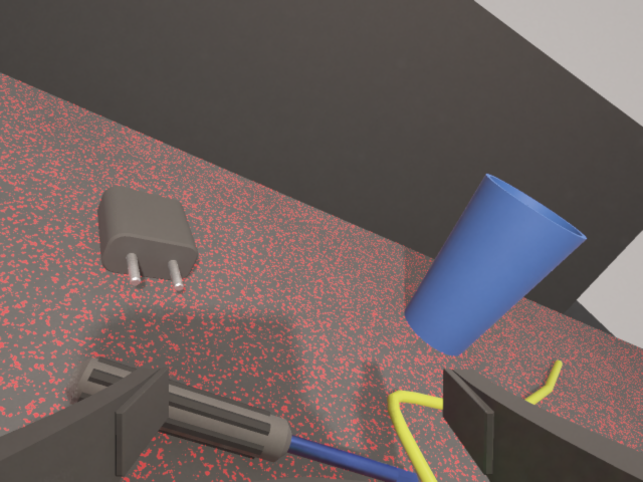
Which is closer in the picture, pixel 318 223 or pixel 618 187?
pixel 318 223

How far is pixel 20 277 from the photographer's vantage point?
0.17 metres

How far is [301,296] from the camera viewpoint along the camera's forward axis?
269mm

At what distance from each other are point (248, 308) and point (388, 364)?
3.46 inches

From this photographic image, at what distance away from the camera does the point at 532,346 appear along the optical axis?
39.8 centimetres

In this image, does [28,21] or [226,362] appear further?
[28,21]

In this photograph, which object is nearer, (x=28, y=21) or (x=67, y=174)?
(x=67, y=174)

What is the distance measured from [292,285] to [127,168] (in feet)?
0.44

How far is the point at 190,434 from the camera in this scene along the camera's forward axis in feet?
0.48

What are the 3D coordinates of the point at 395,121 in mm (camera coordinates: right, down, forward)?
(107, -174, 642)

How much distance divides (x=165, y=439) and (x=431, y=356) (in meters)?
0.19

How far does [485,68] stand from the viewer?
62.4 cm

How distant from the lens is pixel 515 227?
0.841 ft

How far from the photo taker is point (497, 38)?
1.988 feet

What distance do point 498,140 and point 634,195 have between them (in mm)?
307

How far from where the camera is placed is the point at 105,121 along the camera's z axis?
337 millimetres

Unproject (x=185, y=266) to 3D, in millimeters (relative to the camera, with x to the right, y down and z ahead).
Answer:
(-67, 13, 217)
